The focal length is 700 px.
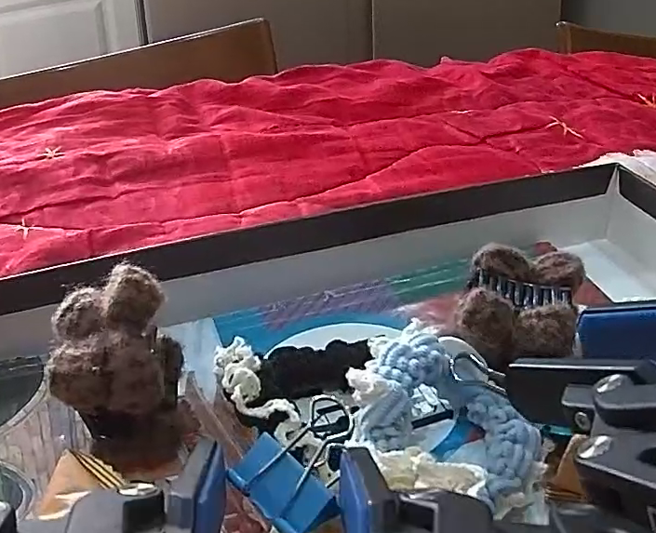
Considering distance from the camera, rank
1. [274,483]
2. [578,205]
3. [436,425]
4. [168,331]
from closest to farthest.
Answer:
1. [274,483]
2. [436,425]
3. [168,331]
4. [578,205]

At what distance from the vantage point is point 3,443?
0.21 metres

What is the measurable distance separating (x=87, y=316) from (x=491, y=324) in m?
0.12

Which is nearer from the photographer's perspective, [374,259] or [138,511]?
[138,511]

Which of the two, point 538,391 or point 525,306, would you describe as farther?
point 525,306

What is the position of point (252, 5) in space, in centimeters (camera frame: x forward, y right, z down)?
(127.6, -14.1, -51.0)

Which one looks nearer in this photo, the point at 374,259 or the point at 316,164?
the point at 374,259

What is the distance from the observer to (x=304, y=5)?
1.30 metres

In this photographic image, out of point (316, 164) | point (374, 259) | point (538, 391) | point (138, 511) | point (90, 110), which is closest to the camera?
point (138, 511)

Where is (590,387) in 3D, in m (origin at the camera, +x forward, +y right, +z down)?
(0.156, 0.063, 0.028)

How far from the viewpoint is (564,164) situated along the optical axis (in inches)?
15.85

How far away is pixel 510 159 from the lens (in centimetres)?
40.7

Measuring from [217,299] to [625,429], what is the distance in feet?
0.56

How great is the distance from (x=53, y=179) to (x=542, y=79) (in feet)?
1.28

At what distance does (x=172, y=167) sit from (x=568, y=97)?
31.5 cm

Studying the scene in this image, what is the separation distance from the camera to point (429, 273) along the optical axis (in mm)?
288

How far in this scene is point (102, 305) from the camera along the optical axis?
0.616 feet

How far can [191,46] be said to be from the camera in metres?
0.67

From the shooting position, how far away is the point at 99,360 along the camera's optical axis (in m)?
0.18

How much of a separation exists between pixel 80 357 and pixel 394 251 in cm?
14.6

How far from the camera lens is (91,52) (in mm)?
1558

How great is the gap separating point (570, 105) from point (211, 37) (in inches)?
14.39

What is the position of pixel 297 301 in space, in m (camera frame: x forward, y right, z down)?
(0.272, -0.012, 0.014)
